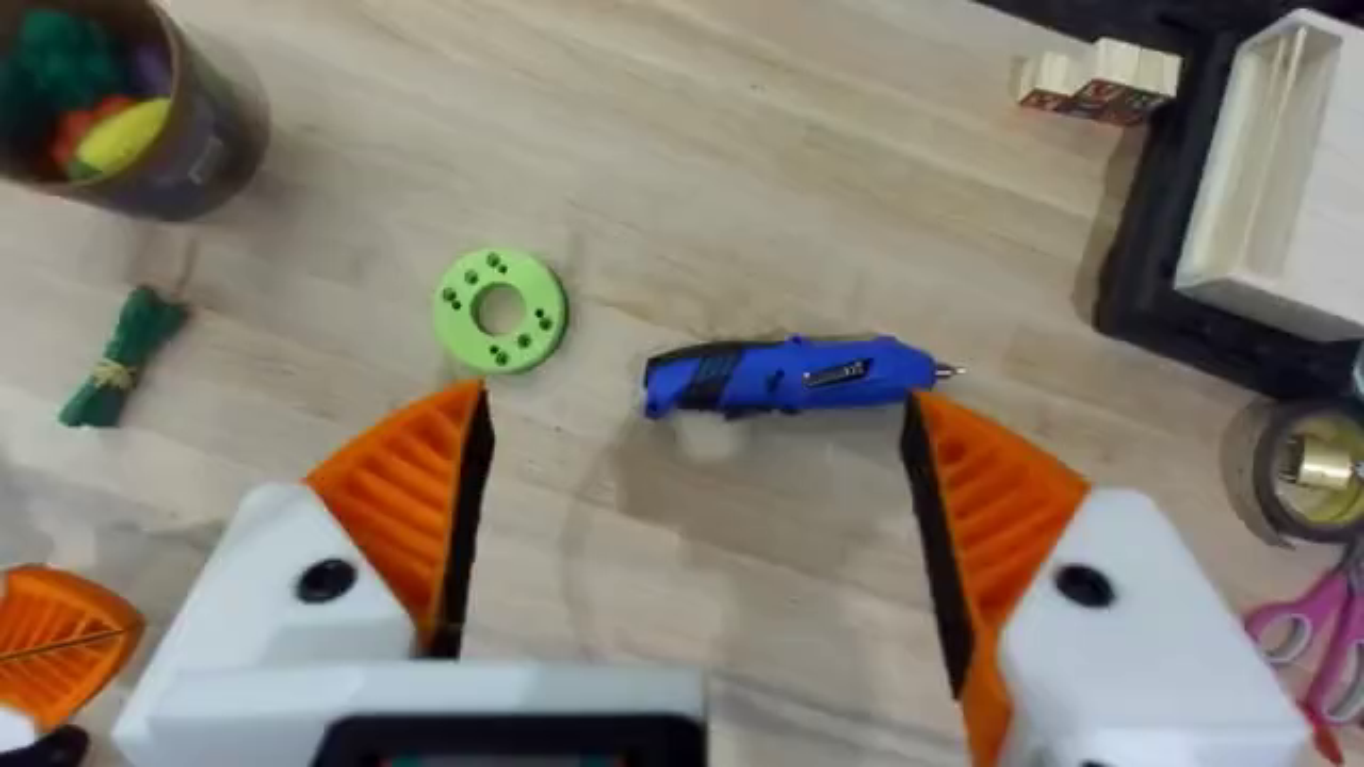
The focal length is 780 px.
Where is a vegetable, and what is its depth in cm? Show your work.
Location: (126, 354)
Endpoints: (88, 424), (164, 296)
Apparent size = √((164 − 88)² + (424 − 296)²) = 149 px
True size ≈ 9.6 cm
Distance from the camera = focal length × true size / apparent size = 780 × 9.6 / 149 = 50.3 cm
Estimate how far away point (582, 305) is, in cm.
55.9
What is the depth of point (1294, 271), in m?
0.476
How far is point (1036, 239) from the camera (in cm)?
58.4
